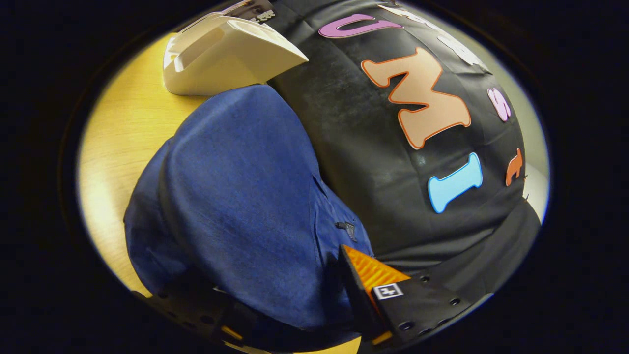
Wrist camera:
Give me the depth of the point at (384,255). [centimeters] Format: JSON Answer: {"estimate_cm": 55.6}
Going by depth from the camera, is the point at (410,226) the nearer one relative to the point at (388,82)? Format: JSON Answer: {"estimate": false}
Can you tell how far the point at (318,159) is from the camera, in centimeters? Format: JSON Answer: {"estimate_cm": 52.8}
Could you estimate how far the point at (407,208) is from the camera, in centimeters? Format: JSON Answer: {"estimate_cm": 47.5}
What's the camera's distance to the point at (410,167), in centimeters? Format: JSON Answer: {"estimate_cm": 43.6}
